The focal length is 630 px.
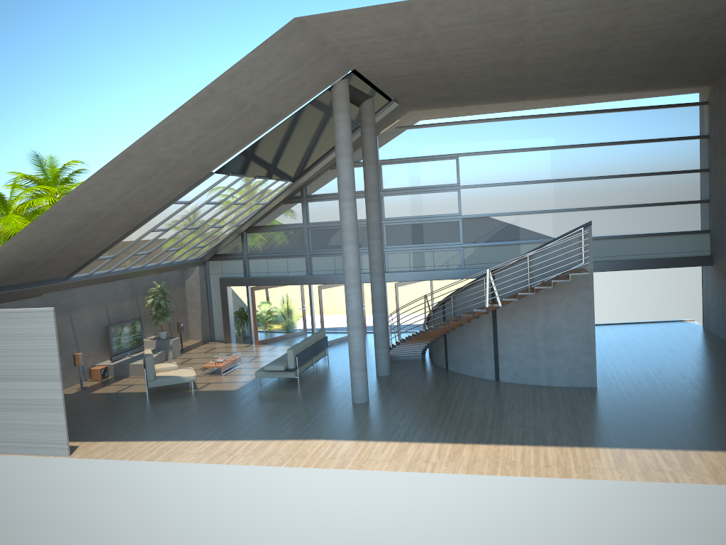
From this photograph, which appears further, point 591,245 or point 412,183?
point 412,183

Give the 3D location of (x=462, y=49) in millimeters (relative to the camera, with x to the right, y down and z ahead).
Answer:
(1921, -4300, 12125)

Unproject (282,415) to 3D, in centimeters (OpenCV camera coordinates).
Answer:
(-169, 300, 1320)

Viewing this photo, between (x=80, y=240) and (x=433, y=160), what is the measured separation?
33.9 ft

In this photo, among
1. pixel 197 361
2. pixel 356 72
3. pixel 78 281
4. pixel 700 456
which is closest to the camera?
pixel 700 456

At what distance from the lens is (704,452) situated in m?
9.89

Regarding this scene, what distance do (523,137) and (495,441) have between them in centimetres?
1072

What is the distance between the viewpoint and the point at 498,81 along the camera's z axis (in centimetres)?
1544

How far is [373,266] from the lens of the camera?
1575cm

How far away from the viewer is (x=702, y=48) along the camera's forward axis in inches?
525

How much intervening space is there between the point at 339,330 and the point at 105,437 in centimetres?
943

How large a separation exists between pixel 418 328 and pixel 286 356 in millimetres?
5015

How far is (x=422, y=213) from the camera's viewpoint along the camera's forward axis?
19.4 meters

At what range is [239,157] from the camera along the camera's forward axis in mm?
14033

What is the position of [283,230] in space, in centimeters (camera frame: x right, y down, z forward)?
(-264, -137, 2077)

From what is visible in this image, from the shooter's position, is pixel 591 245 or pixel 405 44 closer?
pixel 405 44

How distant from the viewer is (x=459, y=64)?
1333 centimetres

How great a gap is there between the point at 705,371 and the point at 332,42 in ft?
36.2

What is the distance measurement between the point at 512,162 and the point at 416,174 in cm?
290

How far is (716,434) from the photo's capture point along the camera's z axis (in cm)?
1060

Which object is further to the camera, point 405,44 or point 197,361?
point 197,361

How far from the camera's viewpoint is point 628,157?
18526mm

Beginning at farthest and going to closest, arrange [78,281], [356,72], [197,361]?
[197,361], [78,281], [356,72]
